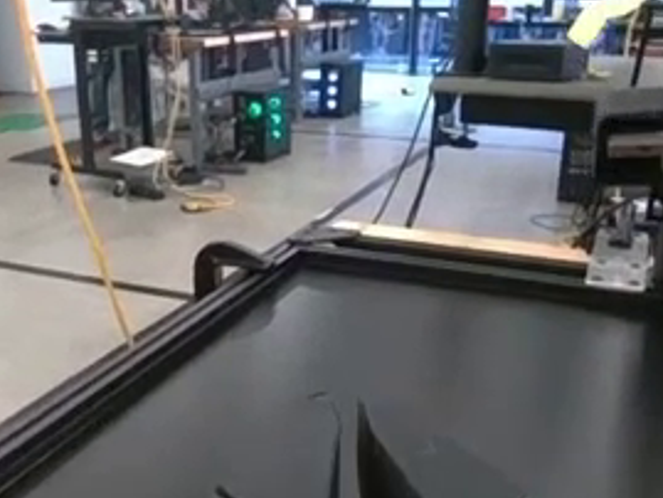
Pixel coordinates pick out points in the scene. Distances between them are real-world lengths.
How far is the spot at (341, 181) from the spot at (33, 380)? Round it. Tell me briefly.
Around 9 feet, point to point.
which one is more distant the spot at (585, 383) or the spot at (173, 252)
Answer in a sentence.
That would be the spot at (173, 252).
Estimate the distance that separates the spot at (99, 16) and the spot at (585, 383). Round it. Tell me briefly.
Approximately 16 feet.
is the spot at (16, 191) further away than 40 feet from cam
Answer yes or no.
No.
Measure the straight-line distance from the spot at (173, 252) to the spot at (16, 191). Round it. Tell me briefly.
About 5 feet, straight-line.
Distance from camera: which is greater, the spot at (33, 380) or the spot at (99, 16)? Answer in a sentence.
The spot at (99, 16), it's more distant.
Along the viewing direction, how far away is the spot at (341, 181)? Round it. Answer in a sentence.
I'd say 16 feet.
